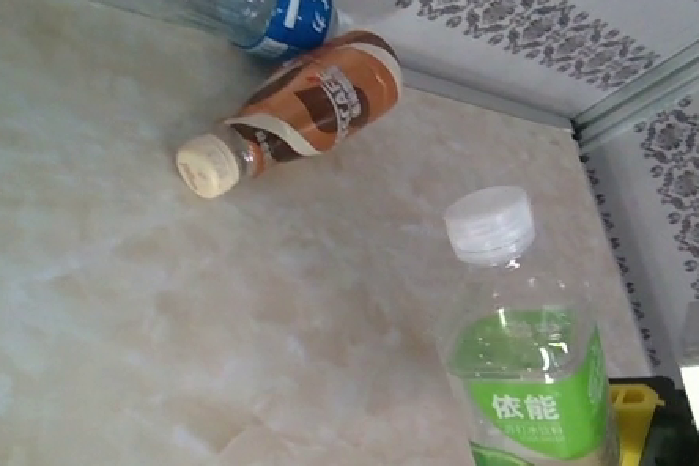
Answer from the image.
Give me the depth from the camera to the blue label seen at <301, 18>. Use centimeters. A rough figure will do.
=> I'd say 38 centimeters.
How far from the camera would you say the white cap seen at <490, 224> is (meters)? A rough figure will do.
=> That's 0.22 meters.
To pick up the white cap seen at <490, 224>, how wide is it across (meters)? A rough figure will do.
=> Close to 0.03 meters.
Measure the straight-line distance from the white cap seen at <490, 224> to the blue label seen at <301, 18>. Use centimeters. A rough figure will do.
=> About 24 centimeters apart.
